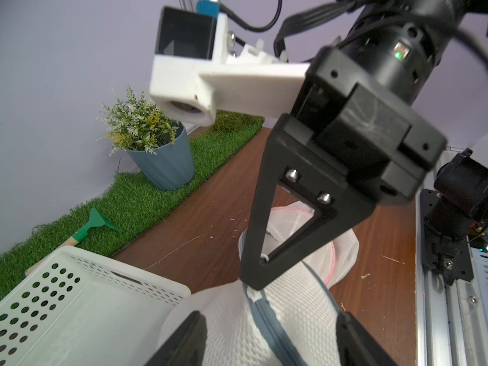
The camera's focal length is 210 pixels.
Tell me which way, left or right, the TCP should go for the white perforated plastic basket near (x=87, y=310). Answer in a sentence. To bring the tool in line with the white perforated plastic basket near (x=87, y=310), nudge it left.
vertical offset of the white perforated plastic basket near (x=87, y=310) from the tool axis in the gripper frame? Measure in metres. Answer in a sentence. The up/down offset of the white perforated plastic basket near (x=87, y=310) from the tool axis, in the gripper's frame, is 0.219 metres down.
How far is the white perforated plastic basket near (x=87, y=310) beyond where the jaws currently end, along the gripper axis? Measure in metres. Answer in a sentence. The along-axis distance from the fingertips to the white perforated plastic basket near (x=87, y=310) works out to 0.164 metres.
